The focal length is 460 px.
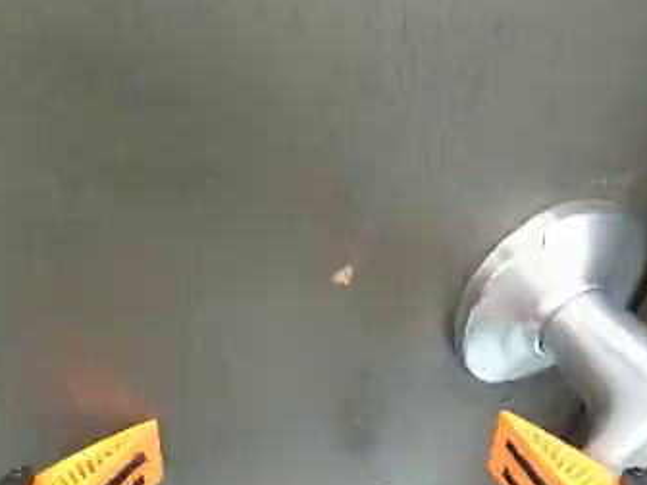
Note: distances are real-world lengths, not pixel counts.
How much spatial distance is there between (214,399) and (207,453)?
0.097 ft

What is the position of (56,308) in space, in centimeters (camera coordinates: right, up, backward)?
(-7.5, -1.9, -12.6)

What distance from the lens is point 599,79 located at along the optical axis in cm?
15.6

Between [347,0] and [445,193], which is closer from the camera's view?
[347,0]

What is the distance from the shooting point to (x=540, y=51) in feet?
0.473

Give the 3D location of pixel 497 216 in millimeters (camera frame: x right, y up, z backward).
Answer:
(61, 8, -168)

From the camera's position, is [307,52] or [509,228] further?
[509,228]

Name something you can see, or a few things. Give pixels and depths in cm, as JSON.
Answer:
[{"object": "door", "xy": [166, 133], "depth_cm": 11.8}]

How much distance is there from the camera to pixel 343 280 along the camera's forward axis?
157 millimetres

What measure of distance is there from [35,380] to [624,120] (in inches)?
8.26

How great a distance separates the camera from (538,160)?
163 millimetres

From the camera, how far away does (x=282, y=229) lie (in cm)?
14.0

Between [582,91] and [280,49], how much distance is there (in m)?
0.099

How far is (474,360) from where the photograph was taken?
0.614ft

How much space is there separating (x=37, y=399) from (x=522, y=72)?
0.580 feet

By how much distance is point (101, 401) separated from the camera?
0.144m

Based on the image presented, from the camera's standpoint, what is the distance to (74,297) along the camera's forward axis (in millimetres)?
127
